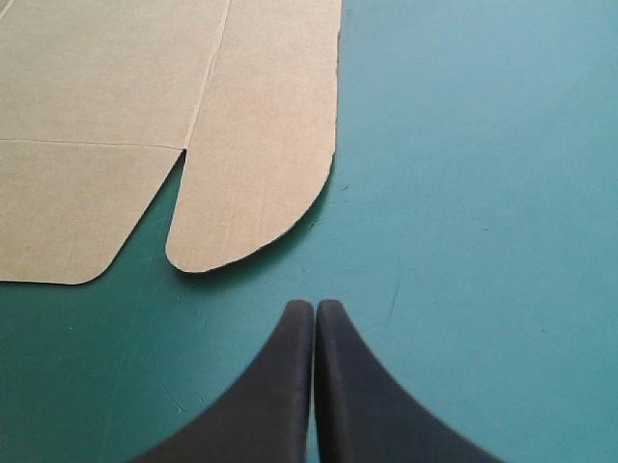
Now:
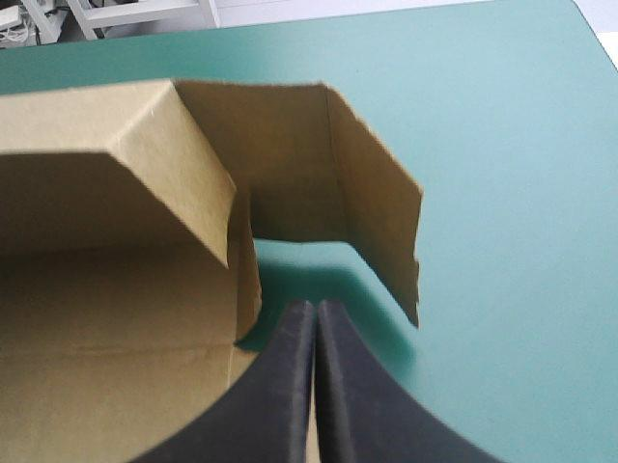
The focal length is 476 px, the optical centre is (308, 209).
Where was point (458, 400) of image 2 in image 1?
[453, 223]
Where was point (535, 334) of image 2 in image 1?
[552, 160]
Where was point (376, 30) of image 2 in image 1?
out of view
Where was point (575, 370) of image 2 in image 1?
[599, 199]
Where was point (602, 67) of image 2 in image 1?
out of view
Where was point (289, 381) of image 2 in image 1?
on the gripper
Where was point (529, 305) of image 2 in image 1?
[547, 130]
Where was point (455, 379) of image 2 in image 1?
[451, 202]
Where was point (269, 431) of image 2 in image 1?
on the gripper
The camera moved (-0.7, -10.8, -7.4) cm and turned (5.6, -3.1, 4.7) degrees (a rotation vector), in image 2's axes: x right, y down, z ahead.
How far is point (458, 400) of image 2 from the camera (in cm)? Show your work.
Match in image 1: (453, 223)
Lens distortion: small
Corrected for the turn = (453, 223) rotated by (-5.6, 3.1, -4.7) degrees = (485, 257)
Shift in y = 257 − 400 = -143 px
Pixels from centre = 257 − 209 = 48 px
Depth = (focal length × move down − pixels from centre × move ahead) / shift = (476 × (-10.8) − 48 × (-7.4)) / (-143) = (-5140.8 − (-355.2)) / (-143) = -4785.6 / (-143) = 33.5 cm
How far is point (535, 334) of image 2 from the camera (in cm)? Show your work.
Match in image 1: (552, 160)
Lens distortion: small
Corrected for the turn = (552, 160) rotated by (-5.6, 3.1, -4.7) degrees = (580, 185)
Shift in y = 185 − 334 = -149 px
Pixels from centre = 185 − 209 = -24 px
Depth = (focal length × move down − pixels from centre × move ahead) / shift = (476 × (-10.8) − (-24) × (-7.4)) / (-149) = (-5140.8 − 177.6) / (-149) = -5318.4 / (-149) = 35.7 cm
